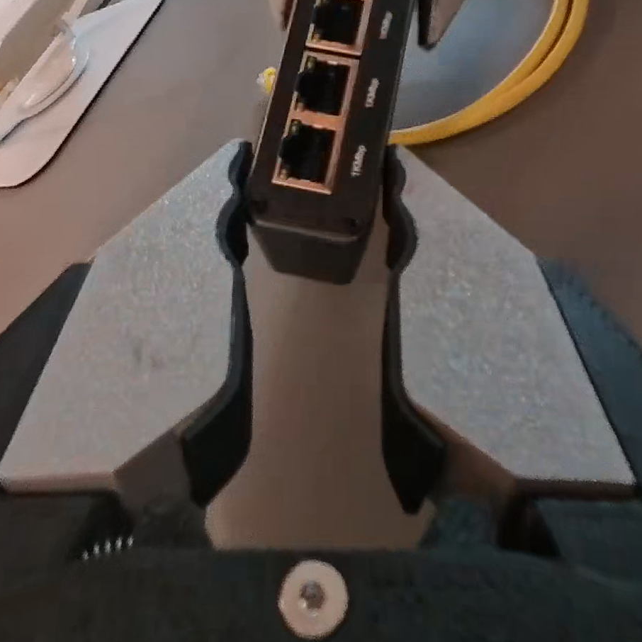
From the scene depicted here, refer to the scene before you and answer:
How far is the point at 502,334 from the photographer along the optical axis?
0.272ft

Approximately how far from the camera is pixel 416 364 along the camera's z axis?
0.08 metres

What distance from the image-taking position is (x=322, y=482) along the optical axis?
0.19 meters

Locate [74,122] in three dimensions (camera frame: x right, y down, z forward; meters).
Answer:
(-0.186, -0.154, 0.411)

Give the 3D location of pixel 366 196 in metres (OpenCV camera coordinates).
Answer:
(0.010, -0.026, 0.113)

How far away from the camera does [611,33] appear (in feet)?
0.66

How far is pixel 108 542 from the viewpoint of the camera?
70mm

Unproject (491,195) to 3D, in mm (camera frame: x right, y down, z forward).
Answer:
(62, -47, 198)

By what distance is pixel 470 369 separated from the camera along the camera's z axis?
0.258 ft

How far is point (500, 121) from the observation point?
0.688 feet

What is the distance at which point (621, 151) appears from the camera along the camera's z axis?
0.18 m

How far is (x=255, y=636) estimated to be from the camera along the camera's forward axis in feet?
0.18
